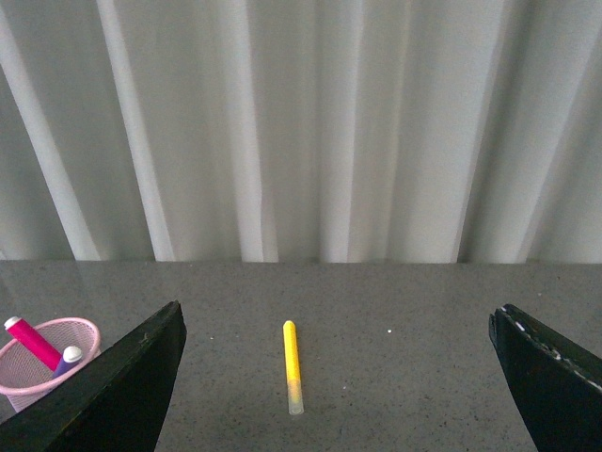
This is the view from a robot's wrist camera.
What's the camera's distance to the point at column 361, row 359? about 45.8 cm
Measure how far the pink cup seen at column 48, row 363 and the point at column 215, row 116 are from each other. about 38.5 cm
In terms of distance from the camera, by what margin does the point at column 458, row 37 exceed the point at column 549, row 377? about 40.2 cm
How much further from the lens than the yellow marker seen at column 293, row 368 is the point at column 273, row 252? about 23.0 cm
